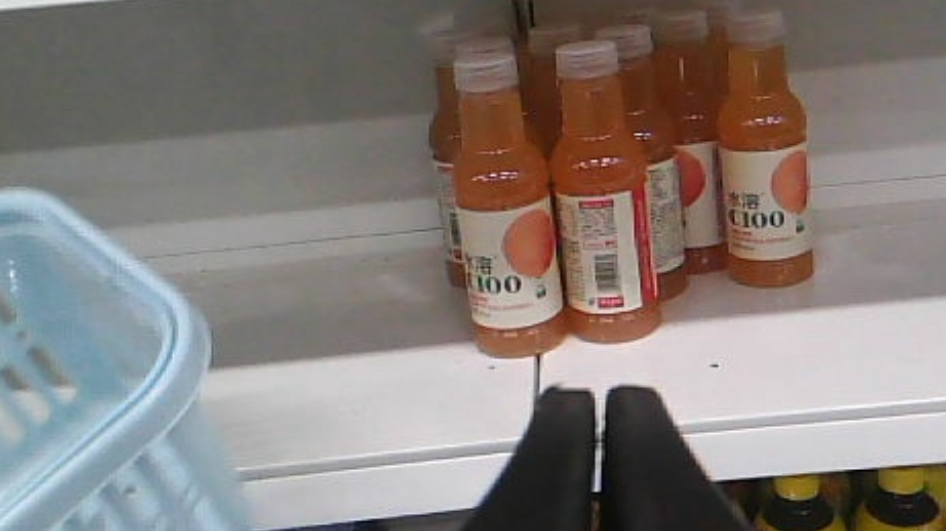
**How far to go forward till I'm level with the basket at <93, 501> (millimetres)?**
Around 183 mm to go.

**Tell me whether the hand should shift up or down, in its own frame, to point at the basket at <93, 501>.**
Go down.

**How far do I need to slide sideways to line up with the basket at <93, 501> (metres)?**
0.165 m to the left, roughly.

